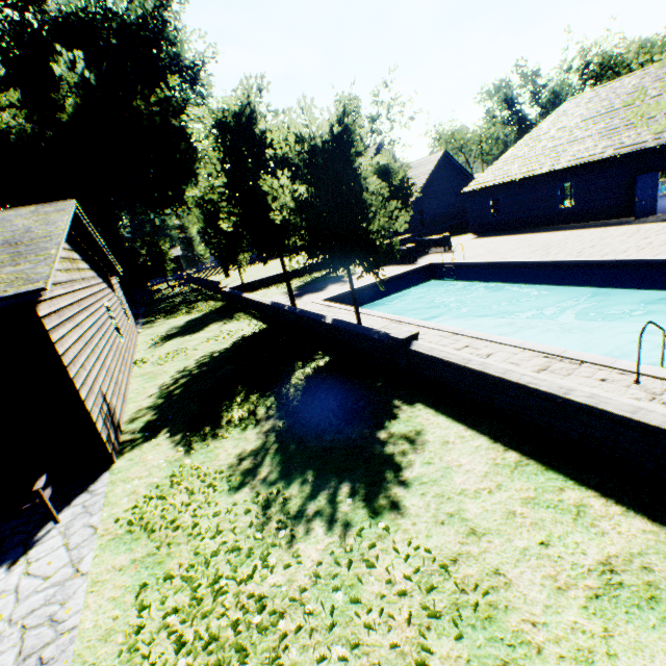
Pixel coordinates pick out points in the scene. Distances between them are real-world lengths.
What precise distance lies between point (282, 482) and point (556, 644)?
3.46 metres

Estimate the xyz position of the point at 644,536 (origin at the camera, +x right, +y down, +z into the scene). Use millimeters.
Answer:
(2969, 1938, 3172)

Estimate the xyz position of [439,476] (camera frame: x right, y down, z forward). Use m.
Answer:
(1.42, 1.90, 4.42)

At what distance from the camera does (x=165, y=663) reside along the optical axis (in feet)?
10.0

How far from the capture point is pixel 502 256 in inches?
659

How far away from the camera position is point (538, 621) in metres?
2.75

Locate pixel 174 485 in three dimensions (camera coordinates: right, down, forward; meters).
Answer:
(-2.62, 2.51, 5.49)

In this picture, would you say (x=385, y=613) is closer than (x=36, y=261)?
Yes

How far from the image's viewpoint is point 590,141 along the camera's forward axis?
20.0 metres

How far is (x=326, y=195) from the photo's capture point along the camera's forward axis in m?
8.42

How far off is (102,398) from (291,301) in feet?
29.5

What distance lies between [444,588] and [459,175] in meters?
39.6

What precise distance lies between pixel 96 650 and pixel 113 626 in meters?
0.21

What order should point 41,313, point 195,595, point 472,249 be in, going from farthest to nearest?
point 472,249 > point 41,313 > point 195,595

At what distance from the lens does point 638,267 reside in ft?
36.9

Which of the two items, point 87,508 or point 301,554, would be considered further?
point 87,508

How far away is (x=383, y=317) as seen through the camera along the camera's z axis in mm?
11461

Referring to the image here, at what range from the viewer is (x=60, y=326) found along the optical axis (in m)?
6.42

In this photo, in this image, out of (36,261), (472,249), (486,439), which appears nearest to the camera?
(486,439)

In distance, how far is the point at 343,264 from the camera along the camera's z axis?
10375 millimetres

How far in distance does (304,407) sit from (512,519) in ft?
13.5

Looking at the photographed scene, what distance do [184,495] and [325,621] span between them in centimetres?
307

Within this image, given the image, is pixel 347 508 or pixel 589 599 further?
pixel 347 508
